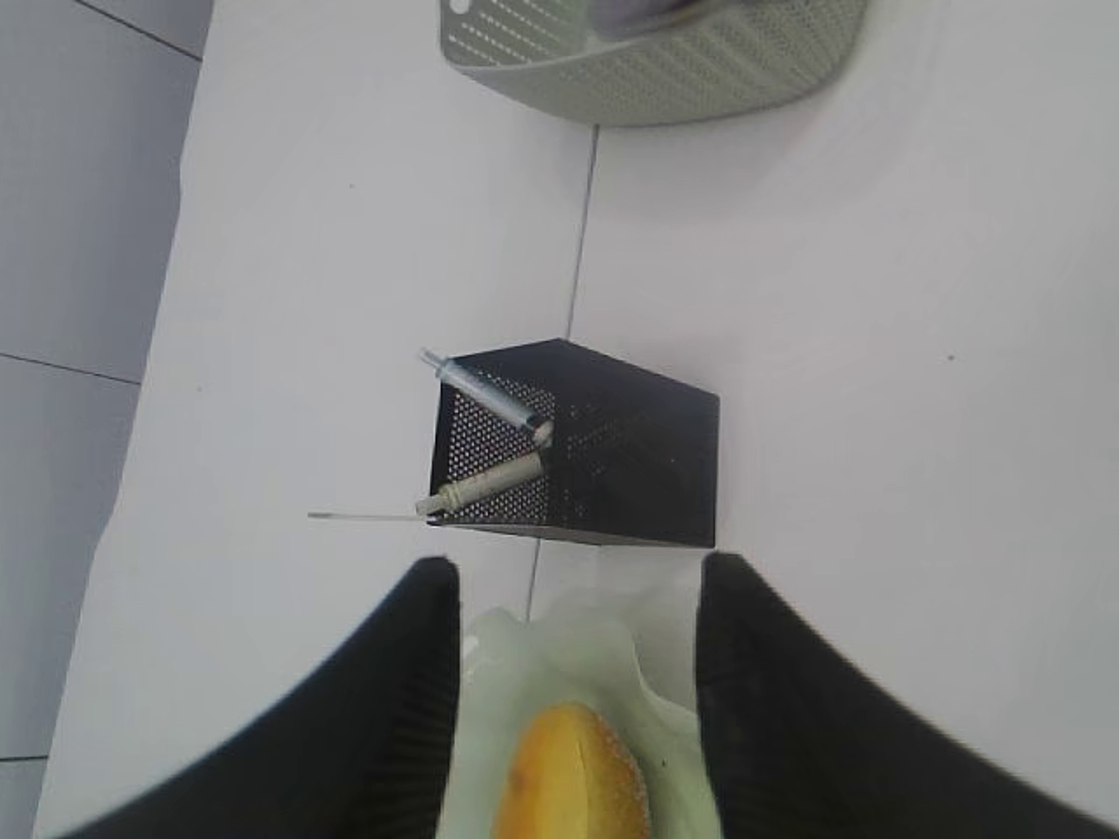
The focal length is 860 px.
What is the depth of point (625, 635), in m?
0.35
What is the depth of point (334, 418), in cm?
60.9
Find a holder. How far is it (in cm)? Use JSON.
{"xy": [604, 462], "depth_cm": 33.1}
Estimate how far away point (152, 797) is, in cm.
6.7
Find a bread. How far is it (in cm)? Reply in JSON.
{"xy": [569, 789], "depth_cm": 34.0}
